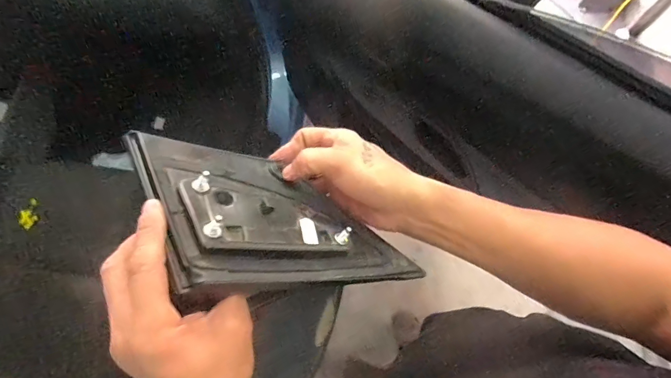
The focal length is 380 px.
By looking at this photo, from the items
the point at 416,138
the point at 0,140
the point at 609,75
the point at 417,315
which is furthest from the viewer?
the point at 417,315

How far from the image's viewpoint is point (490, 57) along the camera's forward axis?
0.519 m

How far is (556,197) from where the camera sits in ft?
1.776

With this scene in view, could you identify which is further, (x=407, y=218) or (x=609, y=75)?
(x=609, y=75)

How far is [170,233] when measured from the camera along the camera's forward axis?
0.259 meters

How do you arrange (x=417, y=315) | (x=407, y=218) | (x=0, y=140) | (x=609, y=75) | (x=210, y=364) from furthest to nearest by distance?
(x=417, y=315)
(x=0, y=140)
(x=609, y=75)
(x=407, y=218)
(x=210, y=364)

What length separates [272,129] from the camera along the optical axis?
117.9 centimetres

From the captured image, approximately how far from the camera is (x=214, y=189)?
0.288 metres

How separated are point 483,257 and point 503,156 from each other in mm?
286

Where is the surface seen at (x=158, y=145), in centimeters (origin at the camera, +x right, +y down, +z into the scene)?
(-13.9, -3.4, 30.0)

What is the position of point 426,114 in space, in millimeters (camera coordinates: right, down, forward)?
(151, -124, 635)

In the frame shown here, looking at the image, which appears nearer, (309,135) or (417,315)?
(309,135)

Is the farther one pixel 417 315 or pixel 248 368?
pixel 417 315

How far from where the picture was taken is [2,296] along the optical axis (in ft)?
3.061

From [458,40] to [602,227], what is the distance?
33.0cm

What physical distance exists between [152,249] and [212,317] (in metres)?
0.061

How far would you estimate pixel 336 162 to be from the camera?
321 mm

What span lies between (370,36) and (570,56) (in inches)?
12.44

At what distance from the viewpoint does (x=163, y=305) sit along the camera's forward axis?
9.43 inches

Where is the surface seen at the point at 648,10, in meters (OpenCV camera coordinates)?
(1.175, -0.669, 1.431)

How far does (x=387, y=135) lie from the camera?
71.7 centimetres

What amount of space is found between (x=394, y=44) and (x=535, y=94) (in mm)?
235

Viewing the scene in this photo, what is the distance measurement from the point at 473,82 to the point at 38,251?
1102 millimetres
